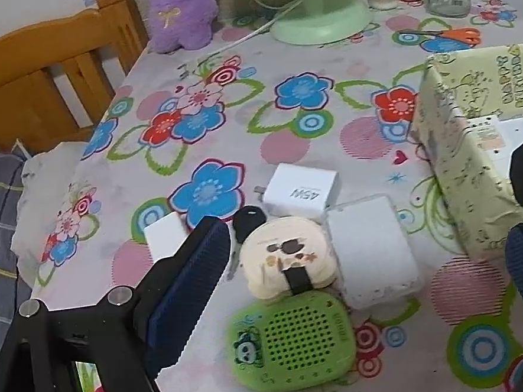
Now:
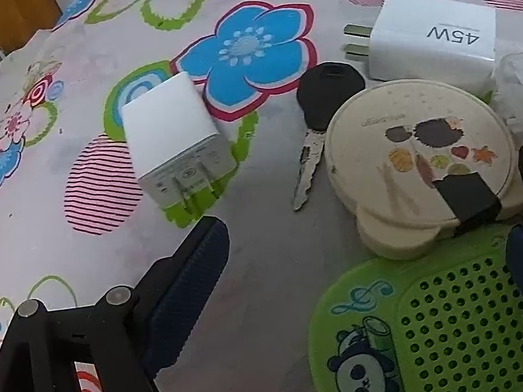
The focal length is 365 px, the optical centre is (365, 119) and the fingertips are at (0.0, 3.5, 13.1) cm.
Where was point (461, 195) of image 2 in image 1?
[294, 277]
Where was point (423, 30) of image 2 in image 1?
[289, 192]
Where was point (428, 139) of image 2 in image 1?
[286, 250]
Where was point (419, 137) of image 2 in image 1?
[282, 249]
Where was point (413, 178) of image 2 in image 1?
[274, 269]
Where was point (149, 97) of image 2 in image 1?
[158, 225]
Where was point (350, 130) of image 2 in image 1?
[251, 246]
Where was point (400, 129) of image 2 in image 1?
[274, 245]
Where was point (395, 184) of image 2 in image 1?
[265, 272]
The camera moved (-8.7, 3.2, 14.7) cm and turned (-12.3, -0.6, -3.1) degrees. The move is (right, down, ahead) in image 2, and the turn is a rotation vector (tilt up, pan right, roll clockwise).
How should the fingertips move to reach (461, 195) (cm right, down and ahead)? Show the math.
In image 1: (294, 277)
Lens distortion: too large to triangulate
Depth by eye ≈ 11.8 cm
Right of the camera ≈ 3.3 cm
Down from the camera ≈ 2.5 cm
Offset = (right, down, depth) - fingertips = (3.3, 2.5, 11.8) - (0.0, 3.5, 13.1) = (3.3, -1.0, -1.3) cm
If I closed now, would that point be between the fingertips? maybe
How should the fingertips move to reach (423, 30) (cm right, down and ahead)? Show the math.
In image 1: (289, 192)
Lens distortion: small
With the camera's turn undone = (289, 192) rotated by (12.3, 0.6, 3.1) degrees = (293, 109)
Shift in x = 293 - 423 = -130 px
Pixels from centre = 293 - 365 = -72 px
Depth = (focal length * move right - pixels from centre * move ahead) / shift = (365 * (-8.7) - (-72) * 14.7) / (-130) = (-3175.5 - (-1058.4)) / (-130) = -2117.1 / (-130) = 16.3 cm
Right of the camera ≈ 2.7 cm
Down from the camera ≈ -4.1 cm
Offset = (right, down, depth) - fingertips = (2.7, -4.1, 16.3) - (0.0, 3.5, 13.1) = (2.7, -7.6, 3.2) cm
If I closed now, would that point be between the fingertips? no
